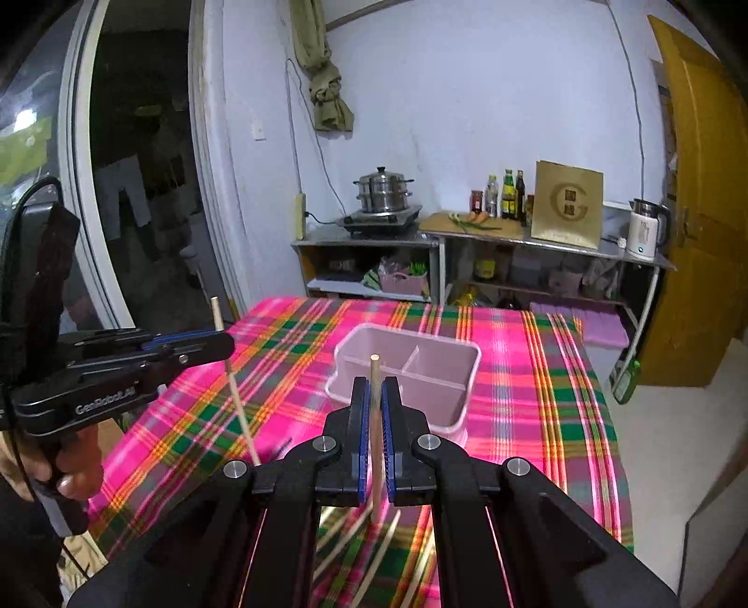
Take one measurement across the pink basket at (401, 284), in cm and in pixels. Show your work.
Real size ≈ 22.8 cm
Edge pixels: (380, 281), (428, 285)
Size in pixels = √((428 − 380)² + (285 − 281)²) = 48 px
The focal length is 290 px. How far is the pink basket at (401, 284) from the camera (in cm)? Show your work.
Distance = focal length × real size / size in pixels = 290 × 22.8 / 48 = 137.8 cm
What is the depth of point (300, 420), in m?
0.396
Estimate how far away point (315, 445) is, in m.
0.076
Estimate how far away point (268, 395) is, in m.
0.444
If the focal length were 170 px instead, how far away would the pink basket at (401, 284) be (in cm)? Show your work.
Distance = focal length × real size / size in pixels = 170 × 22.8 / 48 = 80.8 cm
